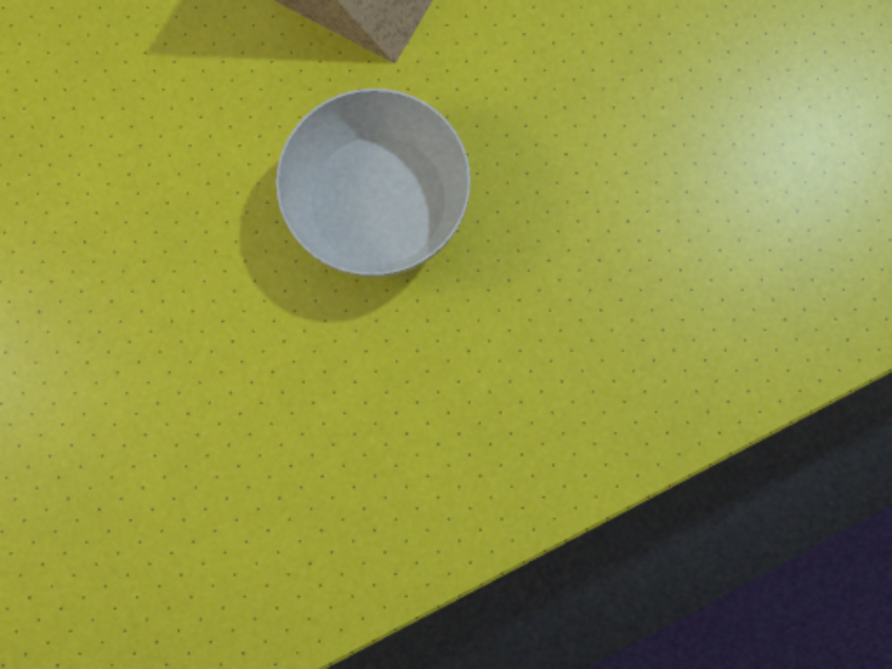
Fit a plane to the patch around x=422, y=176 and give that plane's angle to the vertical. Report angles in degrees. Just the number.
90

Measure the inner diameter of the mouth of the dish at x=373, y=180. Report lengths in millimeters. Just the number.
96

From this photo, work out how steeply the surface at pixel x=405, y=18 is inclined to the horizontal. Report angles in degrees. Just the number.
51

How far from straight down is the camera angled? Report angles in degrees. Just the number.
9

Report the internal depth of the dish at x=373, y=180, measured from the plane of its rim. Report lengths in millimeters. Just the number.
32

